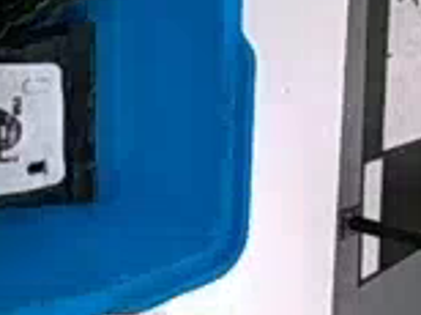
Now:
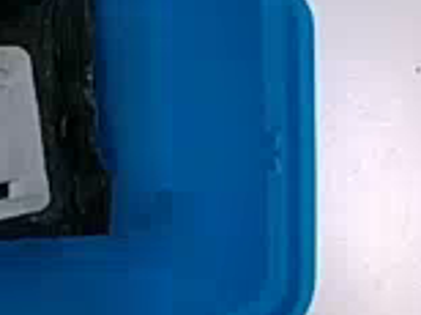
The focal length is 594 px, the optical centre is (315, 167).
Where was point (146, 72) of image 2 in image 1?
[113, 85]
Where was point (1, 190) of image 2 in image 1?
[35, 167]
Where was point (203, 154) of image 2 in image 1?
[162, 145]
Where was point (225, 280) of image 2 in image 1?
[183, 232]
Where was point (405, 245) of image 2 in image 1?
[276, 220]
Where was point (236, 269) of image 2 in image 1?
[191, 225]
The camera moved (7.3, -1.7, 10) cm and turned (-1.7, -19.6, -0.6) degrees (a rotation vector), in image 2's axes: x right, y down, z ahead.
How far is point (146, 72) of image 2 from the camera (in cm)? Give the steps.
In image 1: (113, 85)
Lens distortion: small
Without the rotation = (113, 85) rotated by (1.7, 19.6, 0.6) degrees = (324, 71)
Parallax in x = 324 - 146 = 178 px
Pixels from centre = 324 - 315 = 9 px
Depth = (focal length * move right - pixels from centre * move ahead) / parallax = (594 * 7.3 - 9 * 10) / 178 = (4336.2 - 90) / 178 = 4246.2 / 178 = 23.9 cm
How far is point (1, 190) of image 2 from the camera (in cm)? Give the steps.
In image 1: (35, 167)
Lens distortion: small
Without the rotation = (35, 167) rotated by (1.7, 19.6, 0.6) degrees = (256, 148)
Parallax in x = 256 - 1 = 255 px
Pixels from centre = 256 - 315 = -59 px
Depth = (focal length * move right - pixels from centre * move ahead) / parallax = (594 * 7.3 - (-59) * 10) / 255 = (4336.2 - (-590)) / 255 = 4926.2 / 255 = 19.3 cm
